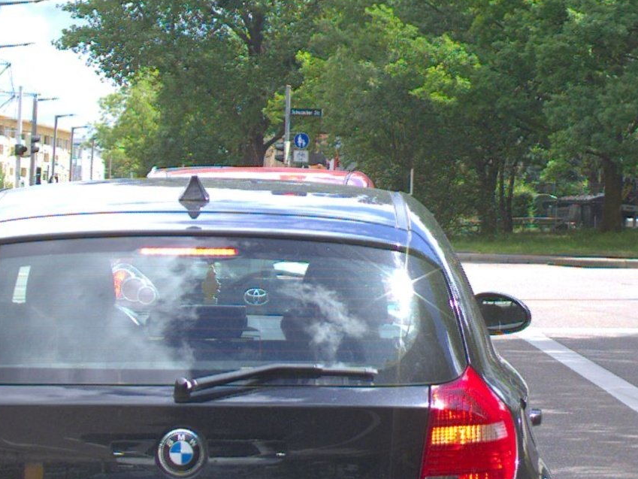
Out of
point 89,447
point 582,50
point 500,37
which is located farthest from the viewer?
point 500,37

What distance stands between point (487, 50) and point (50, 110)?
1150 centimetres

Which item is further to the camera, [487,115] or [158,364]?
[487,115]

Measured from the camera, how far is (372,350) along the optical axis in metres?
5.94

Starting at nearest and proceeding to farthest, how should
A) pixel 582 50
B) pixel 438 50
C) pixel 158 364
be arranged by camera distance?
1. pixel 158 364
2. pixel 582 50
3. pixel 438 50

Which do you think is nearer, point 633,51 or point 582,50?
point 582,50

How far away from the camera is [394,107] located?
227ft

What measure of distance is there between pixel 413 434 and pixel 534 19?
2322 inches

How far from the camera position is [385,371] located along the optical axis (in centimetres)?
579

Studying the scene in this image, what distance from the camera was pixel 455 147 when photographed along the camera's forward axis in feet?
224

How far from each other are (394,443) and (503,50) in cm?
6011

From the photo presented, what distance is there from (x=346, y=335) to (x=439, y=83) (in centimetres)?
6400

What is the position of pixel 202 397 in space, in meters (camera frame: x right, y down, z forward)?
(-0.24, 0.33, 5.39)

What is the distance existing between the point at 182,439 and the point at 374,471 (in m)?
0.42

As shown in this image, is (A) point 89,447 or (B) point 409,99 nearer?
(A) point 89,447

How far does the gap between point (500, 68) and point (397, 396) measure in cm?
5865

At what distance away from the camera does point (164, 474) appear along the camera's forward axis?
5340mm

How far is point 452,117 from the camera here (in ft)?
225

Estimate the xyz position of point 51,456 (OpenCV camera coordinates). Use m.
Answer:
(-0.55, 0.45, 5.36)

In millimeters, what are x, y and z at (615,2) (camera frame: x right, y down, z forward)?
(6504, -5150, 56234)

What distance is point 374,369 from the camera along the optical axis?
5901 millimetres

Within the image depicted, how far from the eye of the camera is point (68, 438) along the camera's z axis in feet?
17.5

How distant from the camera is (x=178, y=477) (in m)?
5.29
